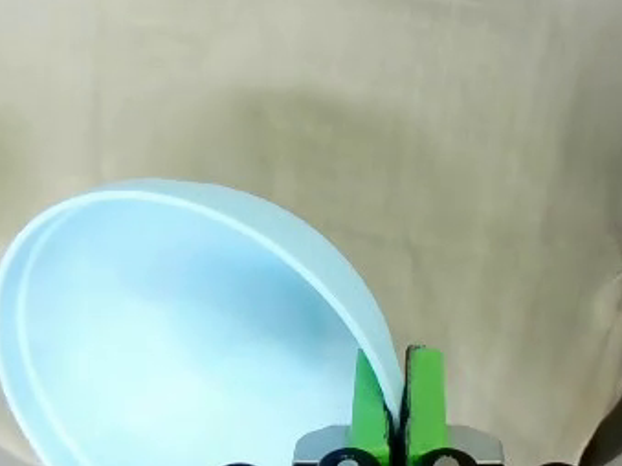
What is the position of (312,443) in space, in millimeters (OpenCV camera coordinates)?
(0, 41, 125)

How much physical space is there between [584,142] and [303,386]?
0.104 m

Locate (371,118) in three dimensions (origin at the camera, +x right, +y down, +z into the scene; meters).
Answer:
(0.019, -0.036, 0.205)

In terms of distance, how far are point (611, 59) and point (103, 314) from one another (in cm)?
15.6

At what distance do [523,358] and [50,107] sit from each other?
201mm

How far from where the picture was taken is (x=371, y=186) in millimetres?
213

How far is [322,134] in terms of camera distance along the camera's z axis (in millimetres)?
213

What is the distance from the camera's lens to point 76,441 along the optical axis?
184 millimetres

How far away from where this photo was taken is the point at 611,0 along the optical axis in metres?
0.160

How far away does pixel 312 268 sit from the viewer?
0.130m

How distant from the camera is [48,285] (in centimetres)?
16.9

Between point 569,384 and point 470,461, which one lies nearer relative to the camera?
point 470,461

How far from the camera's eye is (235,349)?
17.7 cm

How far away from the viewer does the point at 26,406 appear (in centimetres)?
17.5

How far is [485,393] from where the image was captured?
0.736 ft

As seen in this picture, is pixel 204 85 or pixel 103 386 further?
pixel 204 85

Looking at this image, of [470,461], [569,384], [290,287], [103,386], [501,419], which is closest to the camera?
[470,461]

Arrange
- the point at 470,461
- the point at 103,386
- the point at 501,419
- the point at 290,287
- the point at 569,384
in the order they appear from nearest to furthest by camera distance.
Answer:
the point at 470,461, the point at 290,287, the point at 103,386, the point at 569,384, the point at 501,419

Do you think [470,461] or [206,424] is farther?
[206,424]

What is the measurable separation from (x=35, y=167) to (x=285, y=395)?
155 mm

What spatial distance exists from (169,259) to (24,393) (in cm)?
6.0

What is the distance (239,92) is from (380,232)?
0.066 m

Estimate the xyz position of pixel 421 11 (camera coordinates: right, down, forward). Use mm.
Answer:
(32, -65, 187)
